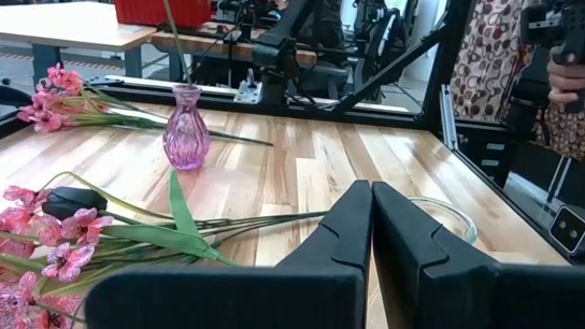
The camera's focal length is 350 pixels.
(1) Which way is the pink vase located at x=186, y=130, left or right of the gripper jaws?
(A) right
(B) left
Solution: (B)
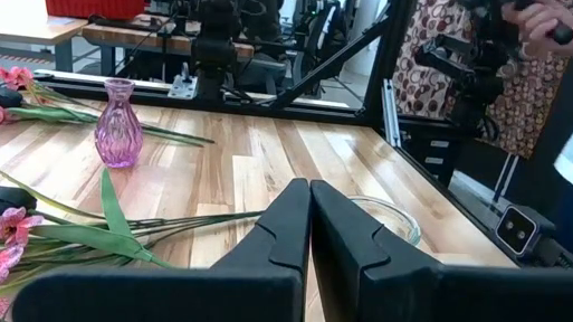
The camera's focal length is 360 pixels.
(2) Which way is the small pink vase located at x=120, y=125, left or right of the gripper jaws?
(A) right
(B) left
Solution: (B)
